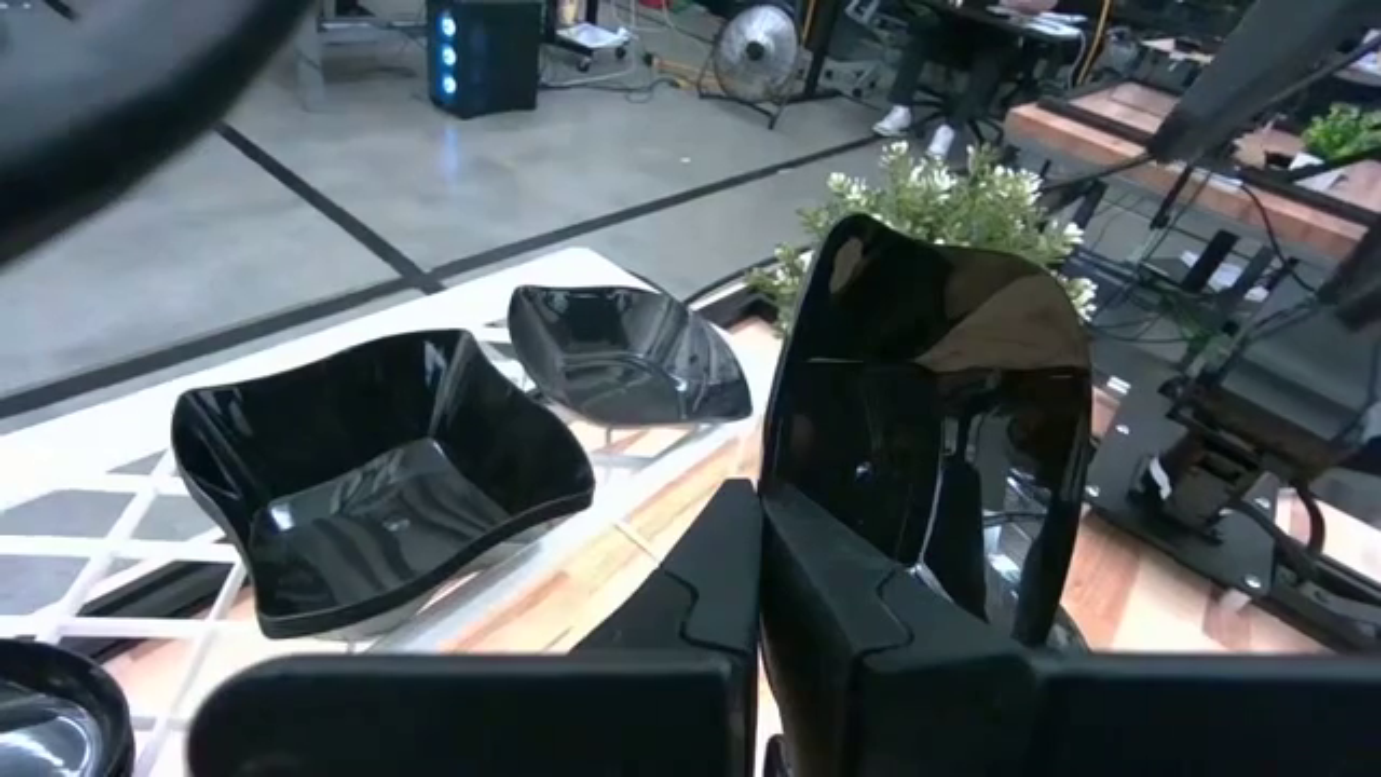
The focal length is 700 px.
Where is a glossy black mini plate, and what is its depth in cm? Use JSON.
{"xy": [372, 462], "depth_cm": 22.4}
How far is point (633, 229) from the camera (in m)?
2.621
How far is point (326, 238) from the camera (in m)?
2.240
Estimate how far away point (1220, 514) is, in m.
0.471
